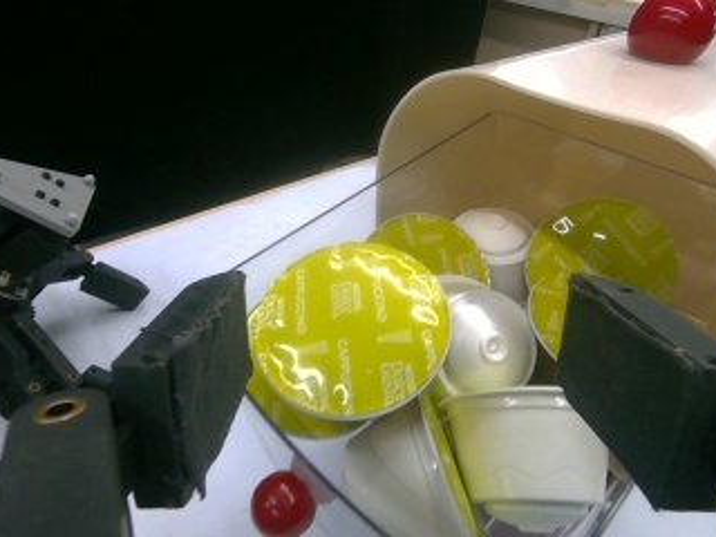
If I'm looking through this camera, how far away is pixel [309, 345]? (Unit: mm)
131 millimetres
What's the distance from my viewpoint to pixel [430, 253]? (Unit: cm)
18.7 centimetres
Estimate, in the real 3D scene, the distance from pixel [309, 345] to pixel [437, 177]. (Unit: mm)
114 millimetres
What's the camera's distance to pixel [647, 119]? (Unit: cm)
11.7 centimetres
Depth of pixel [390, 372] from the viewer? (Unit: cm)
12.4 centimetres
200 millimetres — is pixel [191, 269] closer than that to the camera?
no
